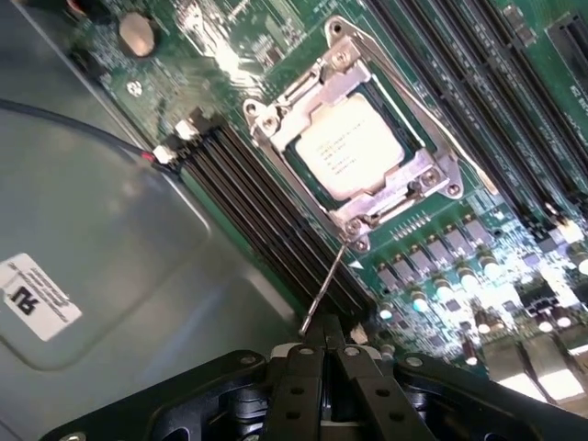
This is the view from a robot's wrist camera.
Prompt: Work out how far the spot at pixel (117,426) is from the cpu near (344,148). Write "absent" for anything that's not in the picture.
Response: 14.3 cm.

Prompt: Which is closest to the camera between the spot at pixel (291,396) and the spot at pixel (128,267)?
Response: The spot at pixel (291,396).

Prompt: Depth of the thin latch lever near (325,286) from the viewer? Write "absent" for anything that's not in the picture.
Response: 21.4 cm.

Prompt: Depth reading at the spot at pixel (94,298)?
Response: 14.0 cm.

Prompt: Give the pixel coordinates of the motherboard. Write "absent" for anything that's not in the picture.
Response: (441,266)

